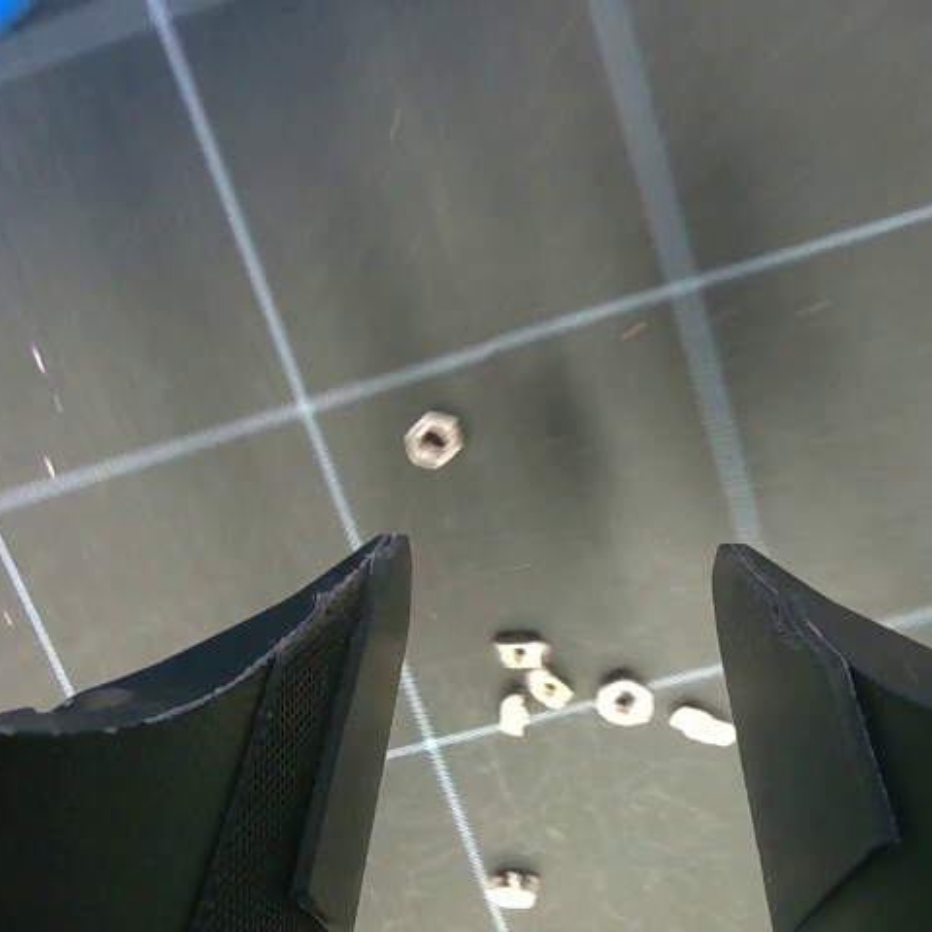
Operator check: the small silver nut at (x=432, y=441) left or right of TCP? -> Should be left.
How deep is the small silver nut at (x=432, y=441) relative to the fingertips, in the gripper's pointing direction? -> Close to 6.0 centimetres.
